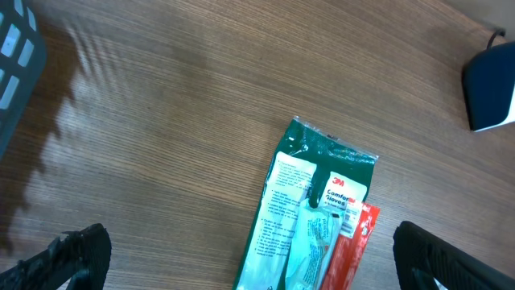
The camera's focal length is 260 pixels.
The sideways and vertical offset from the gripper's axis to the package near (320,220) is 2.8 inches right and 5.2 inches down.
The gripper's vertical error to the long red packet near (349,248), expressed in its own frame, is 6.8 inches down.
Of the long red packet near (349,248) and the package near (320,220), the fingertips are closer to the package.
